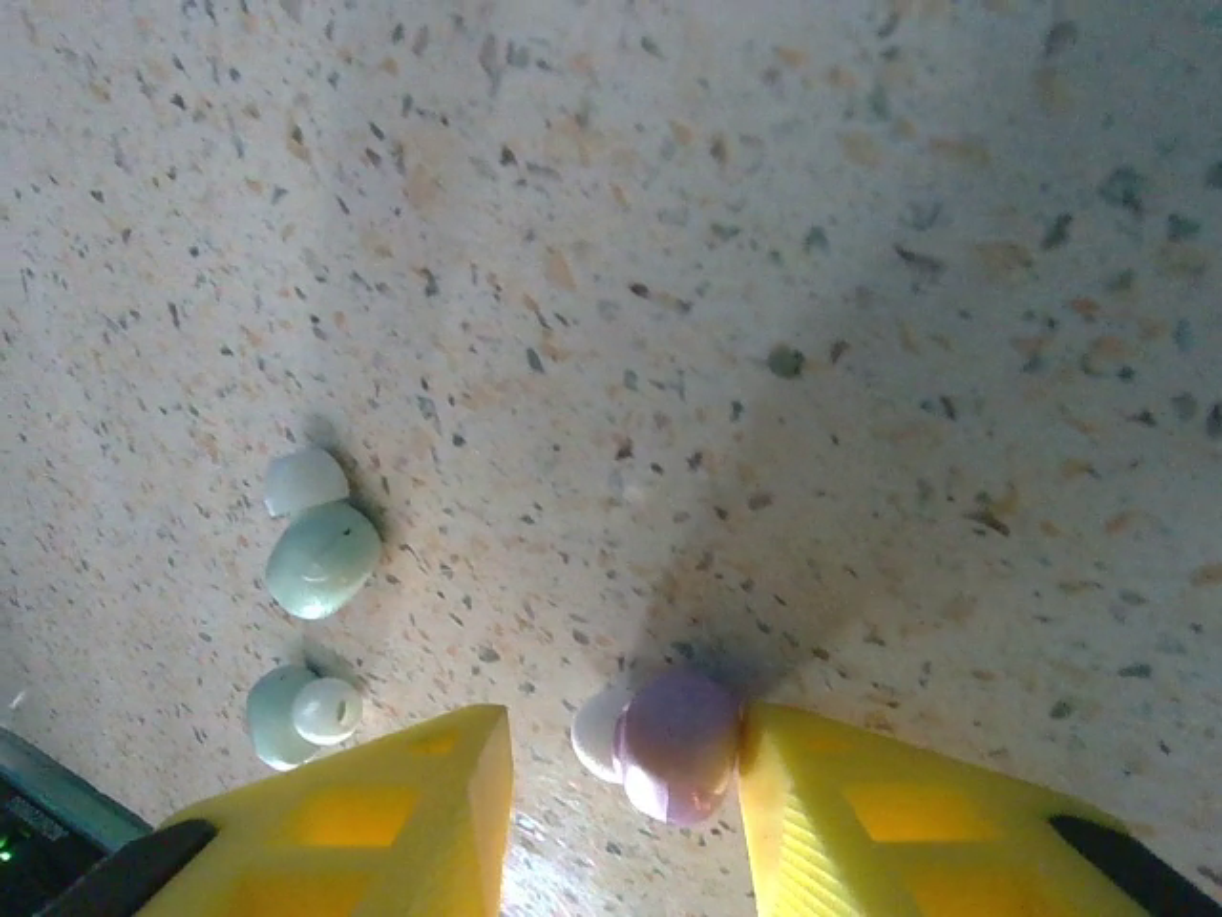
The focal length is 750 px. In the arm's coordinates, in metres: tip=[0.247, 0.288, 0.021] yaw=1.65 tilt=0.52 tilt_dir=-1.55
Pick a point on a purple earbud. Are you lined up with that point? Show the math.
Purple earbud: pixel (678, 744)
Going straight down, the gripper lands at: (624, 743)
Gap right in the picture: about 0.007 m
Gap up in the picture: about 0.002 m
Picture right, in the arm's axes = (cos(yaw), sin(yaw)) = (cos(1.65), sin(1.65)) = (-0.079, 0.997)
Picture up, in the arm's axes = (-sin(yaw), cos(yaw)) = (-0.997, -0.079)
Move = gap right * picture right + gap up * picture up = 0.007 * (-0.079, 0.997) + 0.002 * (-0.997, -0.079) = (-0.003, 0.007) m
Goal = tip + move = (0.247, 0.288) + (-0.003, 0.007) = (0.244, 0.295) m
Distance to move = sqrt((-0.003)^2 + 0.007^2) = 0.008 m
Lined up (within 0.02 m)? 0.008 < 0.02, so yes
